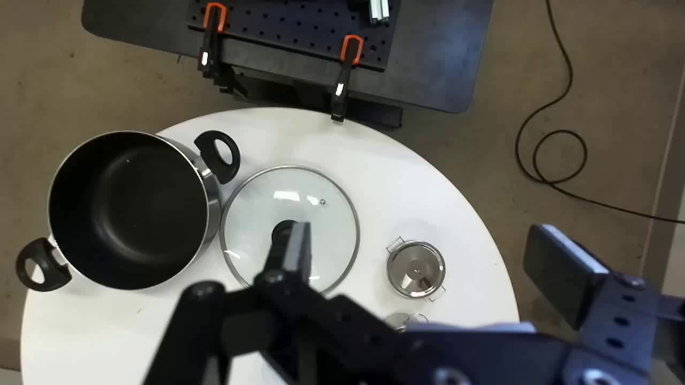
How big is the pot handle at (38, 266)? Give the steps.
Actual size ≈ 8.2 cm
Opposite edges: (25, 246), (54, 289)
Size in pixels = √((54 − 25)² + (289 − 246)²) = 52 px
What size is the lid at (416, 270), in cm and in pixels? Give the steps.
Actual size ≈ 9.3 cm
Opposite edges: (416, 240), (416, 297)
Size in pixels = 297 − 240 = 57 px
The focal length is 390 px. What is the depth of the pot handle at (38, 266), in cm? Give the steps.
Distance = focal length × actual size ÷ size in pixels = 390 × 8.2 ÷ 52 = 61.5 cm
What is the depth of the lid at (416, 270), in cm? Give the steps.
Distance = focal length × actual size ÷ size in pixels = 390 × 9.3 ÷ 57 = 63.6 cm
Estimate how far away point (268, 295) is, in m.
0.11
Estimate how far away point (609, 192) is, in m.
1.46
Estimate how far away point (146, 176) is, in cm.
69.4
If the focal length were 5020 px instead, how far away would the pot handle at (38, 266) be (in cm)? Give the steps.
Distance = focal length × actual size ÷ size in pixels = 5020 × 8.2 ÷ 52 = 791.6 cm
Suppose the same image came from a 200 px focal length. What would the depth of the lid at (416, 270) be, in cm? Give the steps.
Distance = focal length × actual size ÷ size in pixels = 200 × 9.3 ÷ 57 = 32.6 cm
